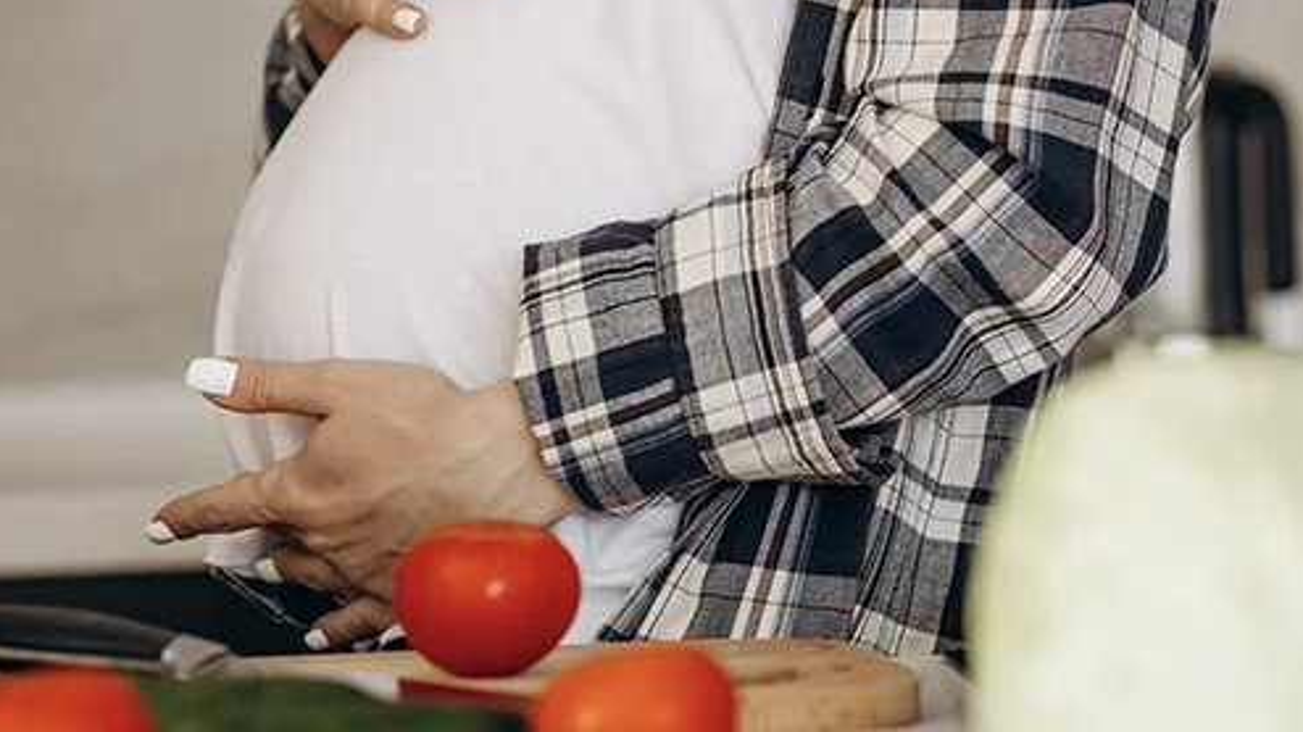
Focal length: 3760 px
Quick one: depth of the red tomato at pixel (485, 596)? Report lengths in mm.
1365 millimetres
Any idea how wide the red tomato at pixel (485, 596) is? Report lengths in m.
0.068 metres
